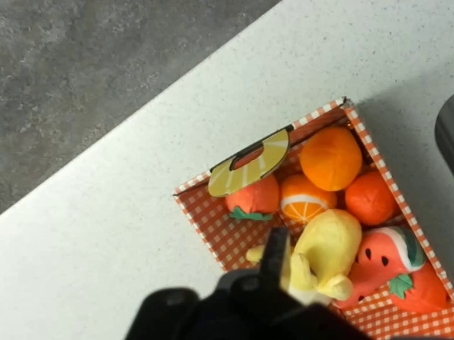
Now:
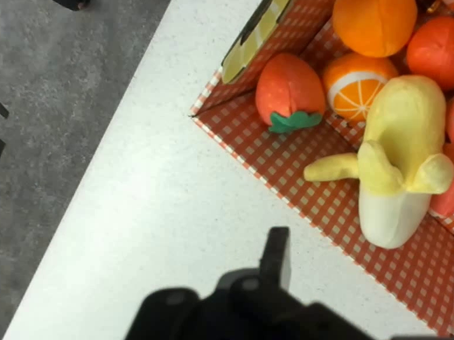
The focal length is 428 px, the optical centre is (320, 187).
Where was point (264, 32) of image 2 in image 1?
[250, 173]
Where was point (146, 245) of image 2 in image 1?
[87, 250]
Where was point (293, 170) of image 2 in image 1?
[239, 249]
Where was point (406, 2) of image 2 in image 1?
[355, 161]
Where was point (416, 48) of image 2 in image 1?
[351, 195]
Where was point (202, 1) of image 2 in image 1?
[205, 90]
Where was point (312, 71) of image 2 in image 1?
[275, 183]
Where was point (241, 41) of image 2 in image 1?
[231, 165]
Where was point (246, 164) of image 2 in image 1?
[205, 239]
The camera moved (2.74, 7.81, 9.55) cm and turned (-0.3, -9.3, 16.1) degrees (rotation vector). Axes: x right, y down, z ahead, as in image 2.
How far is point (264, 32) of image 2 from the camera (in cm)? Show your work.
In image 1: (250, 173)
Lens distortion: small
Without the rotation = (250, 173) rotated by (0.3, 9.3, -16.1) degrees = (318, 181)
Parallax in y = 181 - 32 = 149 px
Pixels from centre = 181 - 187 = -6 px
Depth = (focal length * move down - pixels from centre * move ahead) / parallax = (428 * 7.81 - (-6) * 9.55) / 149 = (3342.68 - (-57.3)) / 149 = 3399.98 / 149 = 22.8 cm
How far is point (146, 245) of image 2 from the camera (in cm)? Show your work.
In image 1: (87, 250)
Lens distortion: small
Without the rotation = (87, 250) rotated by (0.3, 9.3, -16.1) degrees = (194, 292)
Parallax in x = 194 - 146 = 48 px
Pixels from centre = 194 - 320 = -126 px
Depth = (focal length * move right - pixels from centre * move ahead) / parallax = (428 * 2.74 - (-126) * 9.55) / 48 = (1172.72 - (-1203.3)) / 48 = 2376.02 / 48 = 49.5 cm
